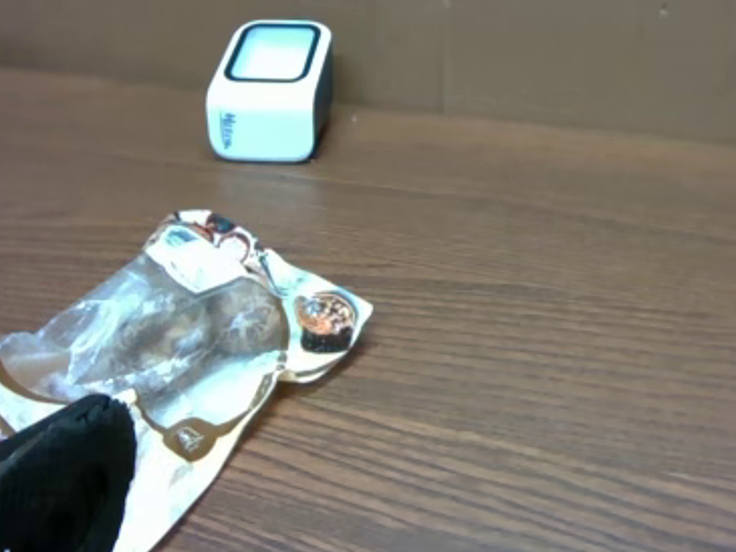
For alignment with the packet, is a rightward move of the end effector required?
No.

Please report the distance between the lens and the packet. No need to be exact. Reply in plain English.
The camera depth at the packet is 0.33 m.

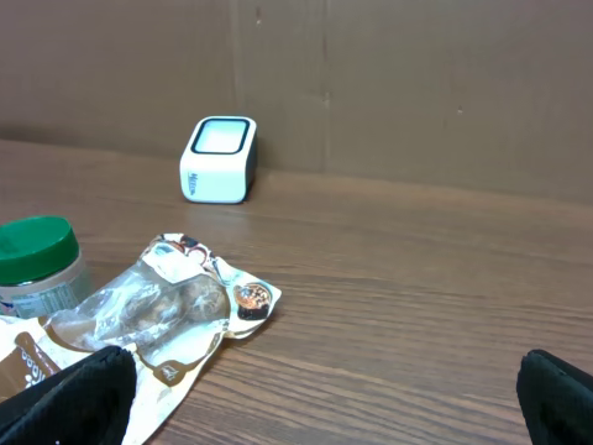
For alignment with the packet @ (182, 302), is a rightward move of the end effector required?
No.

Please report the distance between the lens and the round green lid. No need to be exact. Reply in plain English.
The camera depth at the round green lid is 0.30 m.

